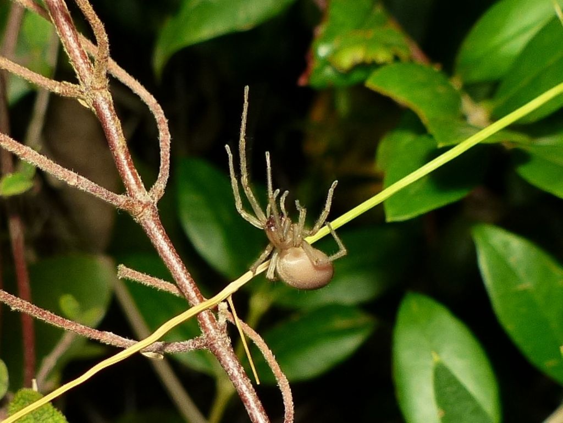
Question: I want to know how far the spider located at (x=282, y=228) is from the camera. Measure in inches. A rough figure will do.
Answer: 5 in

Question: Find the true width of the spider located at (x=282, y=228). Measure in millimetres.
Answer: 14 mm

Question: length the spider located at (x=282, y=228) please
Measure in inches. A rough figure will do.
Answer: 1 in

